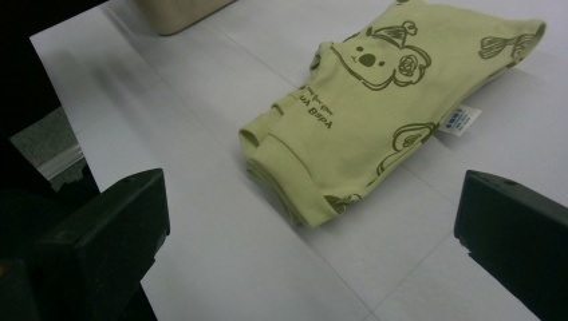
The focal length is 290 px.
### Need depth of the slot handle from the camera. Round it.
I can't spot any slot handle.

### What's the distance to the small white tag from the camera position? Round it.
Measured from the camera, the small white tag is 22 centimetres away.

